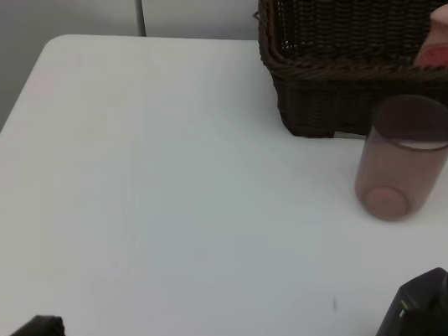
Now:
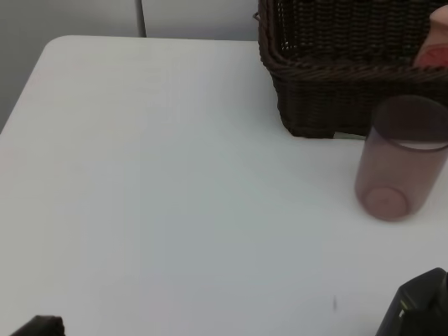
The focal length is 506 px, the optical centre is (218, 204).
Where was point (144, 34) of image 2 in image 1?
[144, 33]
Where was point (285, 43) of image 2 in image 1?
[286, 43]
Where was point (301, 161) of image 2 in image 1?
[302, 160]
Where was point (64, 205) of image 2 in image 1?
[63, 205]
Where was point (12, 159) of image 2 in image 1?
[11, 158]
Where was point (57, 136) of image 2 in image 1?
[57, 136]
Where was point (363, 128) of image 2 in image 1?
[363, 128]
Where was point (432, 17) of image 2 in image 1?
[432, 16]
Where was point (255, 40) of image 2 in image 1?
[255, 39]
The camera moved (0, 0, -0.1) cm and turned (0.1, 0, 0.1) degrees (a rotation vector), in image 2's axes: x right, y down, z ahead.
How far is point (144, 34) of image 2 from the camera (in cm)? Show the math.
Same point in image 1: (144, 33)
Lens distortion: small
Corrected for the turn = (144, 33) rotated by (-0.1, 0, -0.1) degrees = (144, 34)
Shift in x = 144 − 144 = 0 px, too small to triangulate
Estimated depth ≈ 68.9 cm
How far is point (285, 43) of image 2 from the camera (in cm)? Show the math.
Same point in image 1: (286, 43)
Lens distortion: small
Corrected for the turn = (286, 43) rotated by (-0.1, 0, -0.1) degrees = (286, 44)
Shift in x = 286 − 285 = 1 px, too small to triangulate
Estimated depth ≈ 59.6 cm
